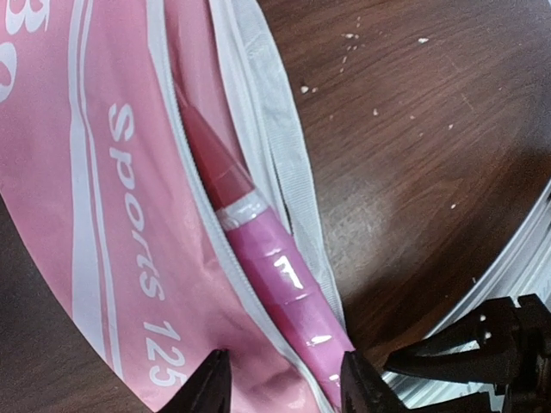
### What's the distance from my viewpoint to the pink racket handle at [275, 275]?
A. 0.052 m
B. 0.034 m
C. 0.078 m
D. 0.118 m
D. 0.118 m

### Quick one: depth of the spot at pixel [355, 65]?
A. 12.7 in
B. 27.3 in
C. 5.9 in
C. 5.9 in

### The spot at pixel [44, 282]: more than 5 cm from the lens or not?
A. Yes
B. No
A. Yes

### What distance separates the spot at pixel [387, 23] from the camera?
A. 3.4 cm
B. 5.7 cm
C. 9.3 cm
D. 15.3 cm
D. 15.3 cm

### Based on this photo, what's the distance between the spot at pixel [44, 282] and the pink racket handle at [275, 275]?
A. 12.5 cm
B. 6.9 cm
A. 12.5 cm

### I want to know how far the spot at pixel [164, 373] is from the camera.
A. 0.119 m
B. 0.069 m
A. 0.119 m

